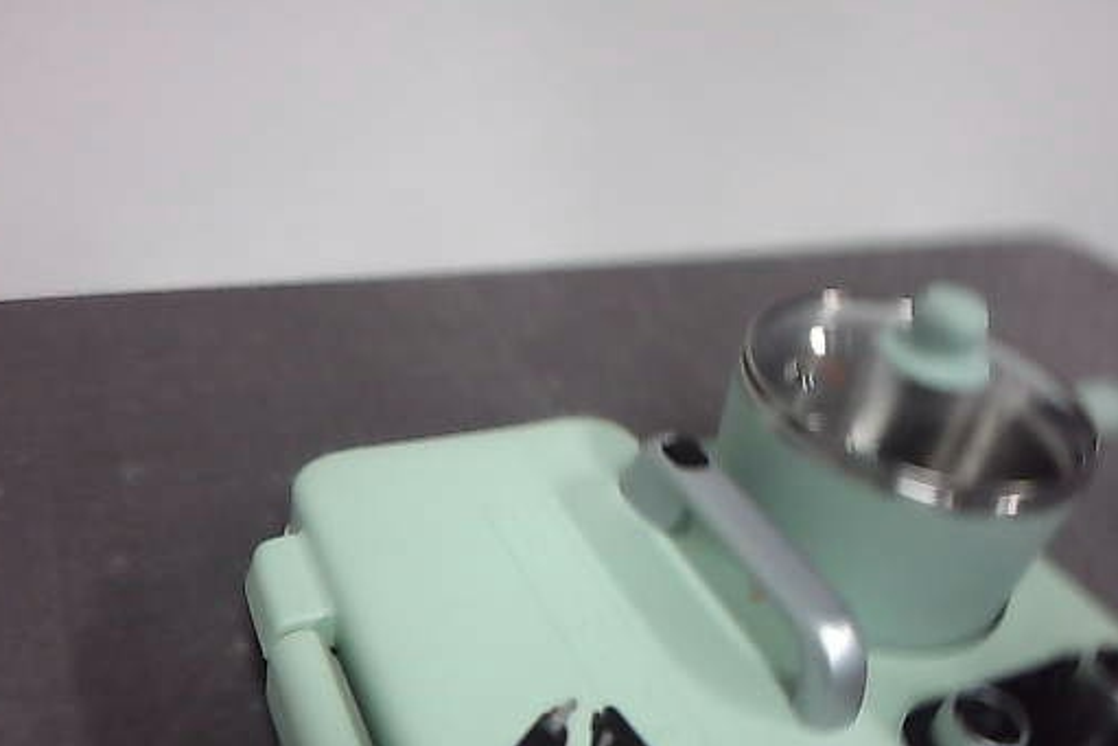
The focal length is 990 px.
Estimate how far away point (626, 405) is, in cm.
65.8
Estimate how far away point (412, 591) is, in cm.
37.4
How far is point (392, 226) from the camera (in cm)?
73.3
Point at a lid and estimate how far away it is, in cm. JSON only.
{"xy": [898, 388], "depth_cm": 43.4}
